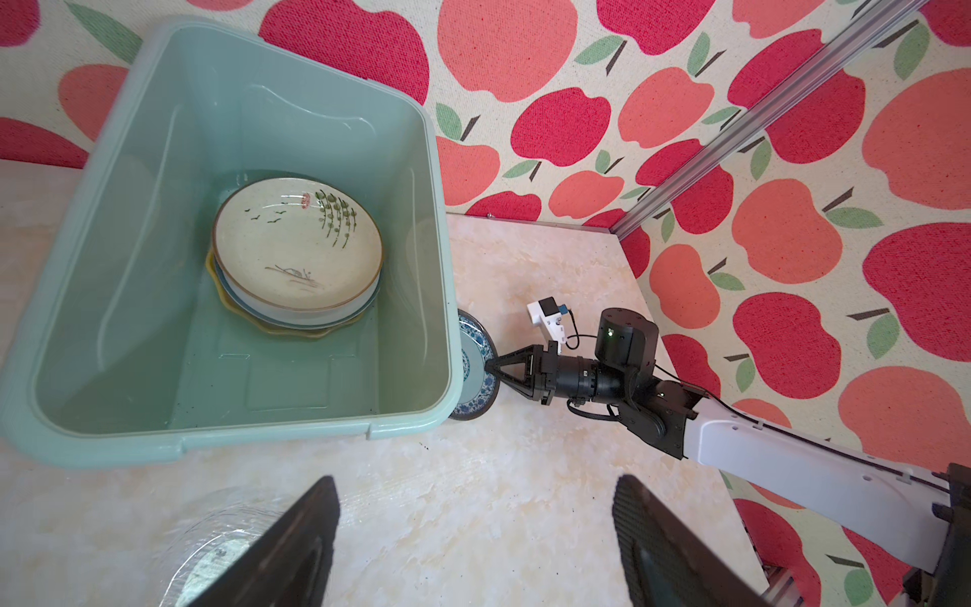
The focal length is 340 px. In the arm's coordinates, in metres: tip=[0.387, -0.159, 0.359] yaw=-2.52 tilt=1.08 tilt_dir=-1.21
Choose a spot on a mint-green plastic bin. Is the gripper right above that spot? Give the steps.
Mint-green plastic bin: pixel (143, 376)
Where the gripper would land: (332, 516)
Gap right in the picture ≈ -0.172 m
Gap up in the picture ≈ 0.090 m
Picture right, in the arm's axes = (cos(yaw), sin(yaw)) = (cos(-2.52), sin(-2.52)) = (-0.813, -0.582)
Picture up, in the arm's axes = (-sin(yaw), cos(yaw)) = (0.582, -0.813)
Move = gap right · picture right + gap up · picture up = -0.172 · (-0.813, -0.582) + 0.090 · (0.582, -0.813) = (0.192, 0.027) m
Target = tip + move = (0.387, -0.159) + (0.192, 0.027) = (0.579, -0.132) m
Length of the move = √(0.192² + 0.027²) = 0.194 m
Lined up (within 0.02 m)? 0.194 ≥ 0.02, so no
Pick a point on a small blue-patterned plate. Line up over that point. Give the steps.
Small blue-patterned plate: pixel (480, 386)
Where the gripper would land: (332, 516)
Gap right in the picture ≈ 0.173 m
Gap up in the picture ≈ 0.152 m
Picture right, in the arm's axes = (cos(yaw), sin(yaw)) = (cos(-2.52), sin(-2.52)) = (-0.813, -0.582)
Picture up, in the arm's axes = (-sin(yaw), cos(yaw)) = (0.582, -0.813)
Move = gap right · picture right + gap up · picture up = 0.173 · (-0.813, -0.582) + 0.152 · (0.582, -0.813) = (-0.052, -0.224) m
Target = tip + move = (0.387, -0.159) + (-0.052, -0.224) = (0.335, -0.383) m
Length of the move = √((-0.052)² + (-0.224)²) = 0.230 m
Lined up before the move (within 0.02 m)? 0.230 ≥ 0.02, so no
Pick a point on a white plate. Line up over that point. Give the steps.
White plate: pixel (298, 251)
Where the gripper would land: (332, 516)
Gap right in the picture ≈ -0.098 m
Gap up in the picture ≈ 0.261 m
Picture right, in the arm's axes = (cos(yaw), sin(yaw)) = (cos(-2.52), sin(-2.52)) = (-0.813, -0.582)
Picture up, in the arm's axes = (-sin(yaw), cos(yaw)) = (0.582, -0.813)
Move = gap right · picture right + gap up · picture up = -0.098 · (-0.813, -0.582) + 0.261 · (0.582, -0.813) = (0.232, -0.155) m
Target = tip + move = (0.387, -0.159) + (0.232, -0.155) = (0.619, -0.314) m
Length of the move = √(0.232² + (-0.155)²) = 0.279 m
Lined up before the move (within 0.02 m)? 0.279 ≥ 0.02, so no
